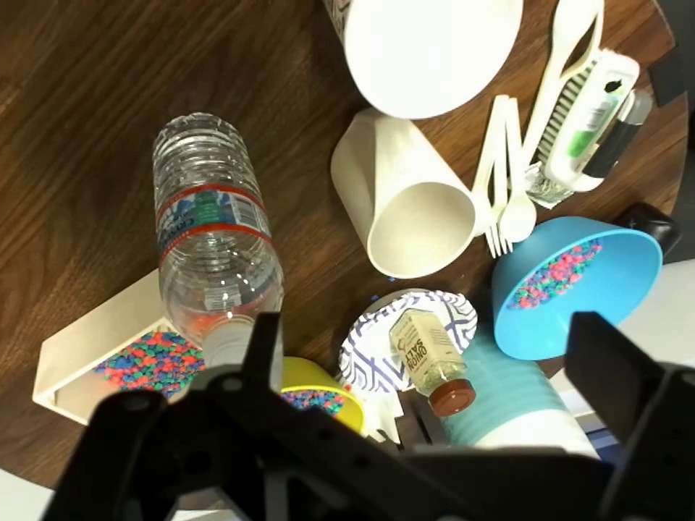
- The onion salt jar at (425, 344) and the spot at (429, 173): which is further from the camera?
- The onion salt jar at (425, 344).
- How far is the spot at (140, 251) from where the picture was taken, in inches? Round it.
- 17in.
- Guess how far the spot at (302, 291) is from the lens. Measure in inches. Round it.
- 20in.
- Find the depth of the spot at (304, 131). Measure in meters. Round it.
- 0.40m.
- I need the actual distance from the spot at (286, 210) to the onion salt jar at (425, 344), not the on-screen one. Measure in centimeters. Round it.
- 20cm.
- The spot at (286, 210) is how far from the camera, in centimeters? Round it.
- 44cm.
